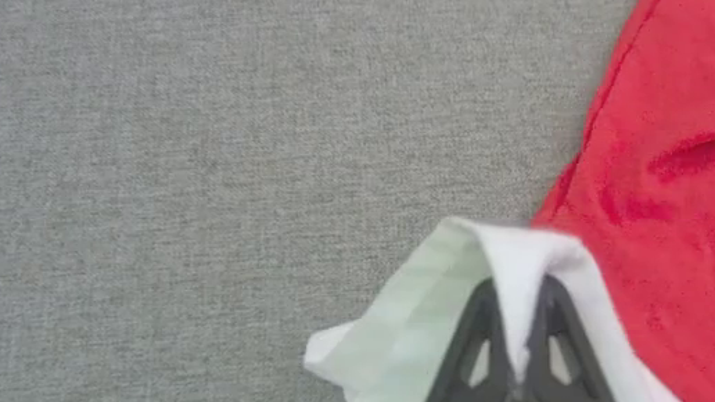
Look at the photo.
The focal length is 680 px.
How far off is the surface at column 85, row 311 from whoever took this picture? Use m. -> 0.195 meters.
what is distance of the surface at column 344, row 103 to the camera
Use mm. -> 211 millimeters.
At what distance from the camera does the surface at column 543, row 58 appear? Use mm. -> 209 millimeters.
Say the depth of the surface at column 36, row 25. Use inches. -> 9.5 inches.
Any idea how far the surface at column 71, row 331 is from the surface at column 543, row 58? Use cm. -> 15.6 centimeters.
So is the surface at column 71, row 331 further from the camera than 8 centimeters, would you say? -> Yes.
